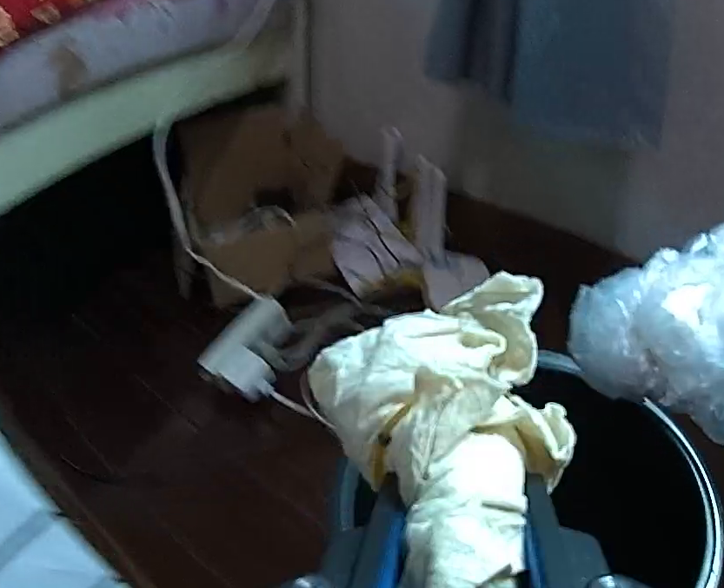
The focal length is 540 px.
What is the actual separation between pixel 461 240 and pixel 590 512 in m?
0.580

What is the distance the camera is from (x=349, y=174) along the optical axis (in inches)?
40.83

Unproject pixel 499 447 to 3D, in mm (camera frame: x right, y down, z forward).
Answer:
(27, 31, 102)

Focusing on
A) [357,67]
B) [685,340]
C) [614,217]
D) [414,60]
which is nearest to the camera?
[685,340]

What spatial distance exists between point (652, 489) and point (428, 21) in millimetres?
740

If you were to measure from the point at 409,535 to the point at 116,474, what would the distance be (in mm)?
608

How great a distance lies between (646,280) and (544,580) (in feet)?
0.371

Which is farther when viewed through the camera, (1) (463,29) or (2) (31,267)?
(2) (31,267)

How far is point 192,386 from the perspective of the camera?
685 mm

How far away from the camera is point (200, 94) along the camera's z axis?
798 millimetres

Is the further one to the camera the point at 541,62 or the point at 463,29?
the point at 463,29

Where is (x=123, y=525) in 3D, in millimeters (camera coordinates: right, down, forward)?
(-285, 251, 528)

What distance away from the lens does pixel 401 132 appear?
919mm

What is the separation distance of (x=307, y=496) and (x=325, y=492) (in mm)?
21

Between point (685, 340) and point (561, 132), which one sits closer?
point (685, 340)

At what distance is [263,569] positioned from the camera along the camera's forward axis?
0.484 metres

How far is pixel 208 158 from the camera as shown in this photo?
91.0 cm

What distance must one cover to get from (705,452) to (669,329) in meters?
0.566

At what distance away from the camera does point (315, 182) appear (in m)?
0.850

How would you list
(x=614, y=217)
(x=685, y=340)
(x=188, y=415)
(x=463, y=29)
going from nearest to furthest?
(x=685, y=340) < (x=463, y=29) < (x=188, y=415) < (x=614, y=217)

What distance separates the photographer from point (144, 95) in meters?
0.713

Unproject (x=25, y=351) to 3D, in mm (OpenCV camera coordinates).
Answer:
(-573, 75, 766)

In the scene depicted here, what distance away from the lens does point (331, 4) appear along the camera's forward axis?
2.839 ft
